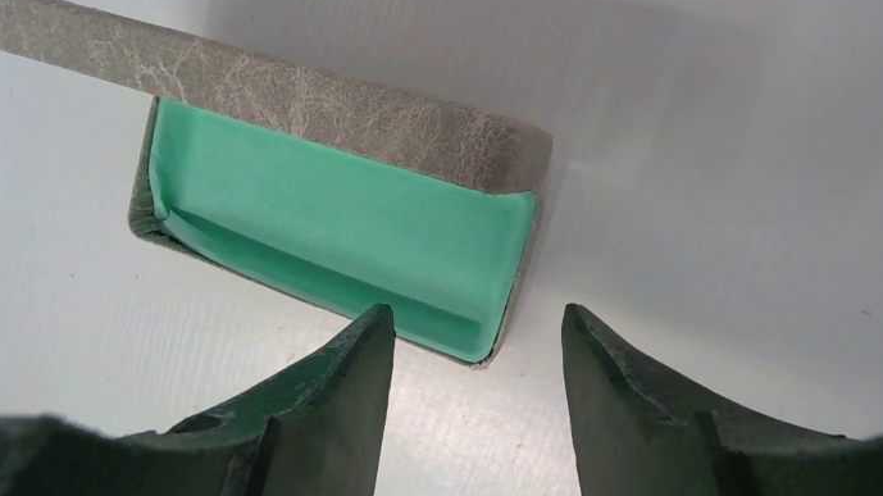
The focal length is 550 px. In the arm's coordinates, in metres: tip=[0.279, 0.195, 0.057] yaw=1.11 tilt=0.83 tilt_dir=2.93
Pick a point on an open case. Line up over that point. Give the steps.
Open case: pixel (474, 315)
Where the gripper would land: (514, 287)
Offset right in the image ≈ -0.017 m
Offset up in the image ≈ -0.012 m
Image right, in the arm's axes = (cos(yaw), sin(yaw)) = (cos(1.11), sin(1.11)) = (0.445, 0.896)
Image up, in the arm's axes = (-sin(yaw), cos(yaw)) = (-0.896, 0.445)
Move = offset right × image right + offset up × image up = -0.017 × (0.445, 0.896) + (-0.012) × (-0.896, 0.445) = (0.003, -0.021) m
Goal = tip + move = (0.279, 0.195) + (0.003, -0.021) = (0.282, 0.174) m
Length of the move = √(0.003² + (-0.021)²) = 0.021 m
Lined up before the move (within 0.02 m)? 0.021 ≥ 0.02, so no
